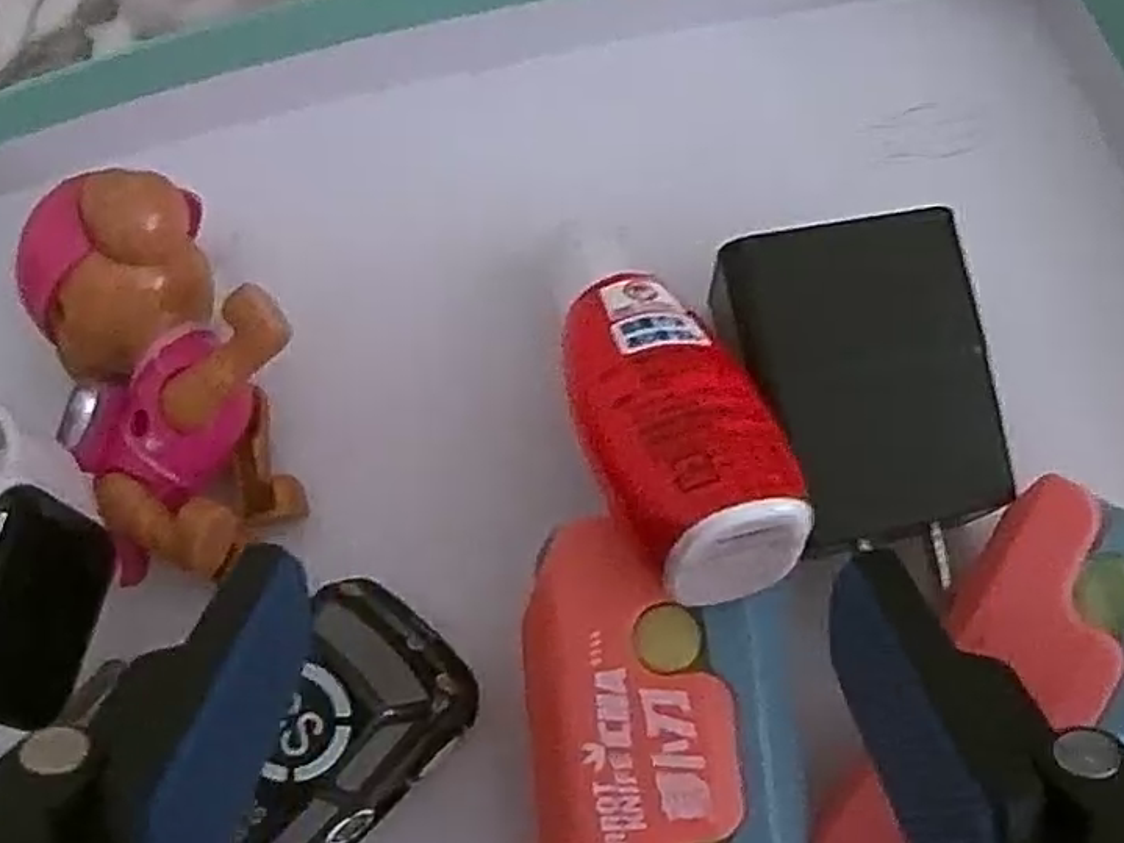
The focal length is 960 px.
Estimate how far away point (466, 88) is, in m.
0.204
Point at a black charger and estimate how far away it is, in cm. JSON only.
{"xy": [863, 369], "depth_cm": 14.3}
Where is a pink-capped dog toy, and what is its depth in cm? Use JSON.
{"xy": [144, 330], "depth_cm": 15.6}
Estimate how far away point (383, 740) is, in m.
0.129
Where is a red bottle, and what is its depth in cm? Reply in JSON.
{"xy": [676, 416], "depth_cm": 13.0}
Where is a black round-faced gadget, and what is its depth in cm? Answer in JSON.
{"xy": [332, 753], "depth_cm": 12.5}
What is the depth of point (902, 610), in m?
0.093
